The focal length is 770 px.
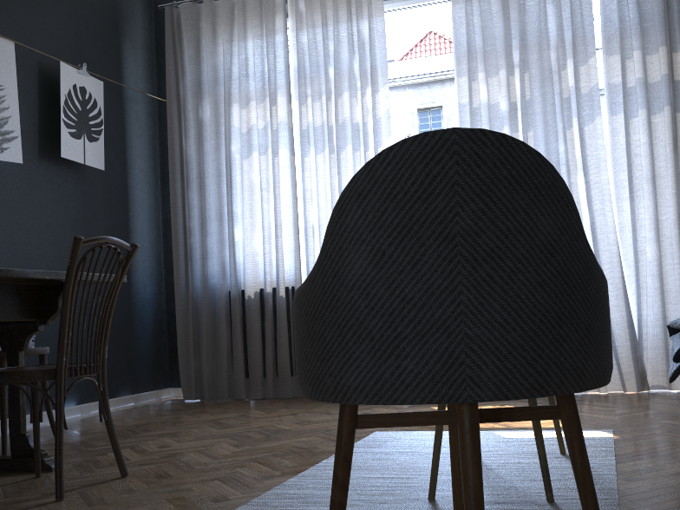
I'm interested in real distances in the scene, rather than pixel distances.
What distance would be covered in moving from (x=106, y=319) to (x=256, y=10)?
3.28m

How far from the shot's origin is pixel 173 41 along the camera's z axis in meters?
5.50

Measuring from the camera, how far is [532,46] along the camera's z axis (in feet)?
15.4

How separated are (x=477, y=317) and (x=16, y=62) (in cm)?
389

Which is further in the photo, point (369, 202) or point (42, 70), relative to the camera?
point (42, 70)

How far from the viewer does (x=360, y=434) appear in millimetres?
3320

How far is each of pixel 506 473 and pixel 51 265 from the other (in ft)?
10.3

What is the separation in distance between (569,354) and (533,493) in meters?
0.89

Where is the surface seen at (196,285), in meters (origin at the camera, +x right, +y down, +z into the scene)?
(-1.00, 0.22, 5.38)

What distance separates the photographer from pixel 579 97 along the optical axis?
4.52 meters

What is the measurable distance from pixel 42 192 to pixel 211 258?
1.24 meters

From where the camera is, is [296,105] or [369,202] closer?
[369,202]

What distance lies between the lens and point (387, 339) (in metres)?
1.32

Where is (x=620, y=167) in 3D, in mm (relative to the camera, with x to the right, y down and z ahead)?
(1641, -510, 4461)

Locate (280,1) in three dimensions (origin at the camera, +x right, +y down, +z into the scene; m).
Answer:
(-0.40, -1.72, 5.29)

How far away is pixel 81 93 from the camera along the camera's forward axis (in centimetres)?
473

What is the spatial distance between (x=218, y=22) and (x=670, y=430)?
401cm

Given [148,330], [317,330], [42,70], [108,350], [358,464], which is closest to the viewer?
[317,330]

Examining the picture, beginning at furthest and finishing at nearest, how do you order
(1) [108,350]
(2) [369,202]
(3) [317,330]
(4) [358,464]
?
1. (1) [108,350]
2. (4) [358,464]
3. (3) [317,330]
4. (2) [369,202]

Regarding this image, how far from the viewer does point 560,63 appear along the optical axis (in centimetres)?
457

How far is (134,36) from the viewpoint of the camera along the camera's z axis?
5.54 meters

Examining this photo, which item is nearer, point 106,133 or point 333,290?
point 333,290

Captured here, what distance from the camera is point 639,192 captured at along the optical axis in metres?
4.39
